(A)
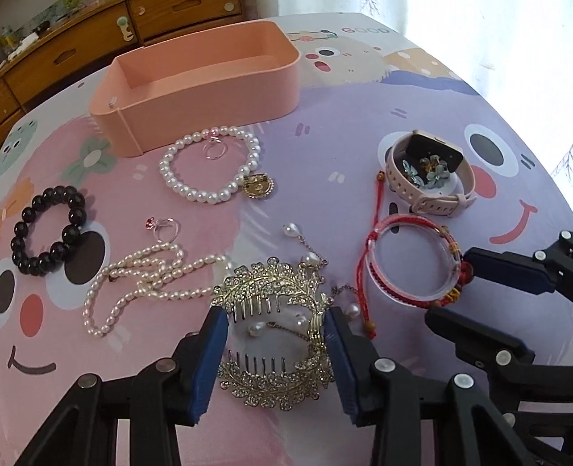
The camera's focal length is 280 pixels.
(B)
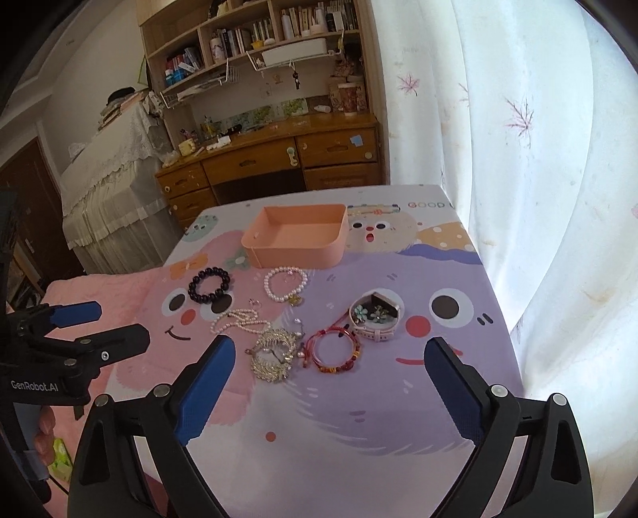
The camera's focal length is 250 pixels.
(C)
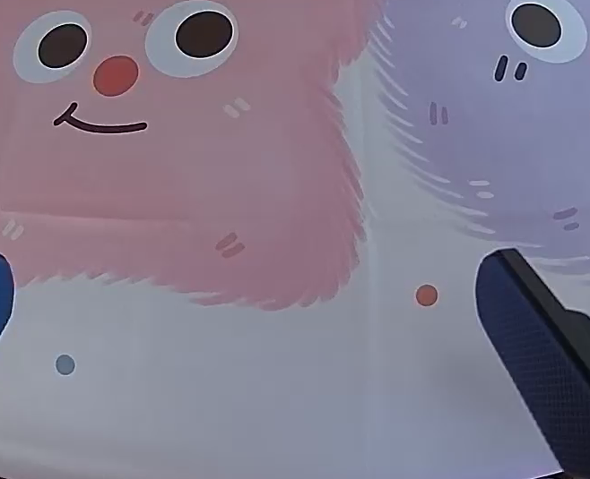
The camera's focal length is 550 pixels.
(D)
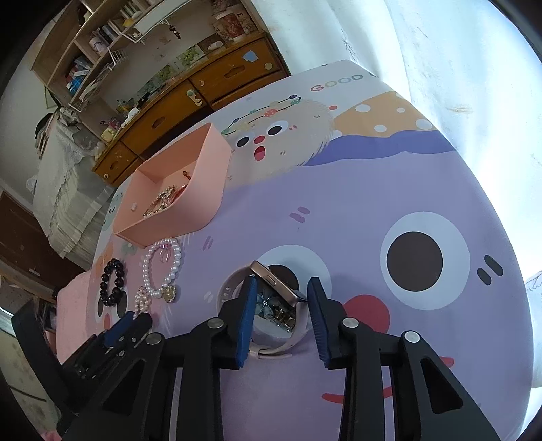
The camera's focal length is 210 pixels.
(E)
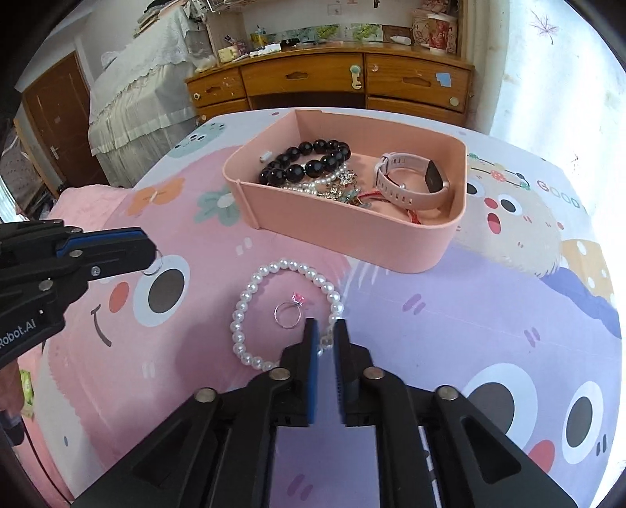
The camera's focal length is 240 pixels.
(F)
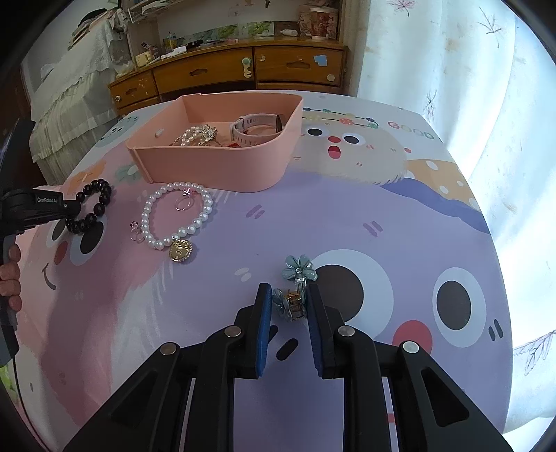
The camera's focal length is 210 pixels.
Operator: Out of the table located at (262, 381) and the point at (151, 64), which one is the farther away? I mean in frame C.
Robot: the point at (151, 64)
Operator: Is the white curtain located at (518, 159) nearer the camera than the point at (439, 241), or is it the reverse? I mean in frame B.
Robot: the white curtain located at (518, 159)
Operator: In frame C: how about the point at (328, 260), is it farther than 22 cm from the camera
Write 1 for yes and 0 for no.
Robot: 1
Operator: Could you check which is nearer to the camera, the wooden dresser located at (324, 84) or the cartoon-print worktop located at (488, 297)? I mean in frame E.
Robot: the cartoon-print worktop
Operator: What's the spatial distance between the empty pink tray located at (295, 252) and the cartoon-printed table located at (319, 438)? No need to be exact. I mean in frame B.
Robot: 27 cm
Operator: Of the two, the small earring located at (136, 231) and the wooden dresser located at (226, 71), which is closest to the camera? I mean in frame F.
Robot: the small earring
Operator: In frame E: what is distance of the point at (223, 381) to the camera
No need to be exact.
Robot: 12 cm
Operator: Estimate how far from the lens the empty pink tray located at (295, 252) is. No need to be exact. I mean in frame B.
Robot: 38 cm
